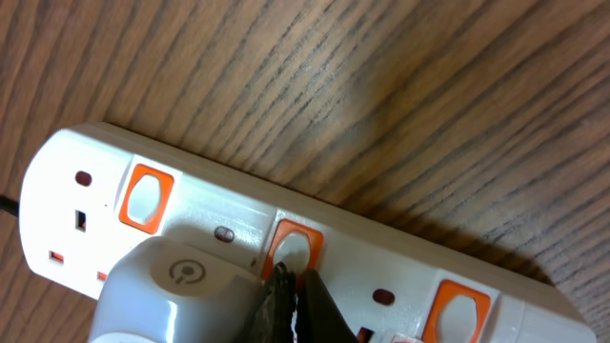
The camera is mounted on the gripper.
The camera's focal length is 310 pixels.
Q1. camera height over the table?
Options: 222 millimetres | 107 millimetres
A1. 107 millimetres

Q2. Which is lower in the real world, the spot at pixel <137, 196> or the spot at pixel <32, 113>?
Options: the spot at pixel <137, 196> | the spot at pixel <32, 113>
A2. the spot at pixel <32, 113>

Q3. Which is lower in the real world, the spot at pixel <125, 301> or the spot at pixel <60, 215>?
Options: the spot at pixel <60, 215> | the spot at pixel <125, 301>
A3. the spot at pixel <60, 215>

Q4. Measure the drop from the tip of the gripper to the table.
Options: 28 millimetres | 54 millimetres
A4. 28 millimetres

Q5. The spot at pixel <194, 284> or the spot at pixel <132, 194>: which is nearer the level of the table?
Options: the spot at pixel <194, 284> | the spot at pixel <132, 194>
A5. the spot at pixel <132, 194>

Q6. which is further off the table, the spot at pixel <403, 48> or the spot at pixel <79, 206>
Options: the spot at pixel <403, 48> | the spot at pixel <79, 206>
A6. the spot at pixel <79, 206>

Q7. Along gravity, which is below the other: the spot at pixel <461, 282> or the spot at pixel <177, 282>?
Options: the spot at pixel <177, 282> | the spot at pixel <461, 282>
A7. the spot at pixel <461, 282>

